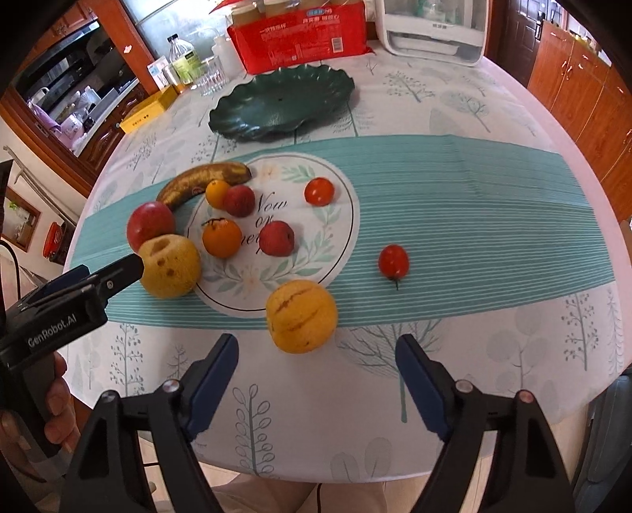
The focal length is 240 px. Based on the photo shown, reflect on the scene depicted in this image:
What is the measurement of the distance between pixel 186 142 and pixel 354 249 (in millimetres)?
368

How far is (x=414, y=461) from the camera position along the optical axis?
142 mm

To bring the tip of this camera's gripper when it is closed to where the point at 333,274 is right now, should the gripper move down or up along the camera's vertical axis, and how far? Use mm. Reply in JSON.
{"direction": "up", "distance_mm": 33}

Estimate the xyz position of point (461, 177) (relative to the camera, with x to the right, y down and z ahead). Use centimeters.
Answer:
(16.5, -10.6, 22.4)

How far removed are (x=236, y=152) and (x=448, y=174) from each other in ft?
0.910

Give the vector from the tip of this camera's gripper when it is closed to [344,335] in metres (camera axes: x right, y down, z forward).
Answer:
(0.022, 0.016, 0.063)

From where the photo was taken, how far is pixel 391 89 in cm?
30.4

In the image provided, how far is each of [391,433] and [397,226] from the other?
184mm

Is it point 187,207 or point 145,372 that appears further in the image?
point 187,207

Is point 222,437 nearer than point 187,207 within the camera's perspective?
Yes

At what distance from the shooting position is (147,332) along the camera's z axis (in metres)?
0.225

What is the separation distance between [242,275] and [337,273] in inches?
3.58

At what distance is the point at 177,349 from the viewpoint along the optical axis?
211 mm

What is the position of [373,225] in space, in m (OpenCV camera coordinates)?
(0.054, -0.044, 0.222)

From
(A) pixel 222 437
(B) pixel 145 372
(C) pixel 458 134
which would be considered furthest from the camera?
(C) pixel 458 134

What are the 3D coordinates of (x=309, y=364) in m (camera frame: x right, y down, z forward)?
(-0.006, 0.076, 0.188)

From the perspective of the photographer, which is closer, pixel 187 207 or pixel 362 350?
pixel 362 350

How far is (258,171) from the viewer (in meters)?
0.274

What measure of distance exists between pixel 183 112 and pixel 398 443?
0.685 metres

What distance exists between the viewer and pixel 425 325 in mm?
182

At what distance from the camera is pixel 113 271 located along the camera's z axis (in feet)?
0.358

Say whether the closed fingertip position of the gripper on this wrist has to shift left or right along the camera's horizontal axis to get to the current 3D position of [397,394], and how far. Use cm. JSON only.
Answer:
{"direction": "right", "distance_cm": 6.3}

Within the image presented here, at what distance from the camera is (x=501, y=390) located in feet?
0.480

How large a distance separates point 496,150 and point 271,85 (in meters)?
0.396

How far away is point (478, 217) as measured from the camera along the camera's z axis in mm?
205

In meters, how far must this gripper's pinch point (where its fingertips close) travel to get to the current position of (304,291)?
0.039

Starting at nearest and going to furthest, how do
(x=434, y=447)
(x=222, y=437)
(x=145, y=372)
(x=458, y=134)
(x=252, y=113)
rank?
(x=434, y=447), (x=222, y=437), (x=145, y=372), (x=458, y=134), (x=252, y=113)
